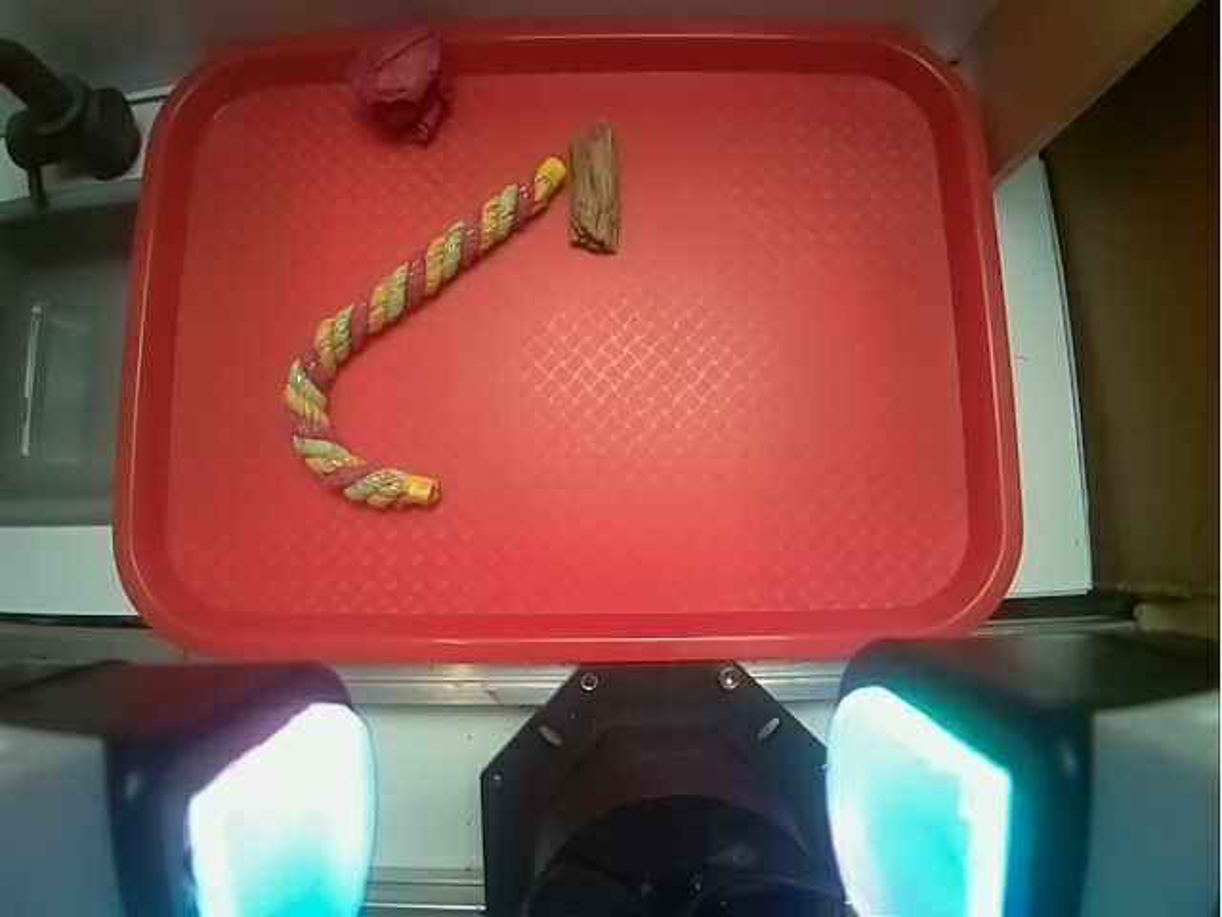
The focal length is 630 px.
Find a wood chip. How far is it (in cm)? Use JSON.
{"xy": [596, 188], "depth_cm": 28.7}
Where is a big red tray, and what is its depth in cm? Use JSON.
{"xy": [802, 480], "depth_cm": 28.6}
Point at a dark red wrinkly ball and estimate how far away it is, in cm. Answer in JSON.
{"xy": [398, 81], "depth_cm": 27.7}
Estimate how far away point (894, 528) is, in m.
0.284
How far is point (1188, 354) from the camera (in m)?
0.228
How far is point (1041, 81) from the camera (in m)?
0.253
